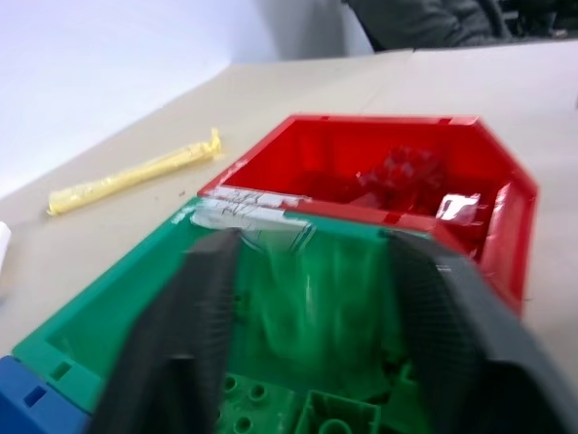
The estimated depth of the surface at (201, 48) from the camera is 0.808 m.
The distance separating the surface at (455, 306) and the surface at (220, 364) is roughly 0.047 m.
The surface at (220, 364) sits 0.079 m from the camera.
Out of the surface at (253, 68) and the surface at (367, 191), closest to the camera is the surface at (367, 191).
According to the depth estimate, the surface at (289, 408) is 0.168 m from the camera.
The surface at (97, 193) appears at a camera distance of 0.449 m.
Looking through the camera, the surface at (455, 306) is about 0.067 m away.
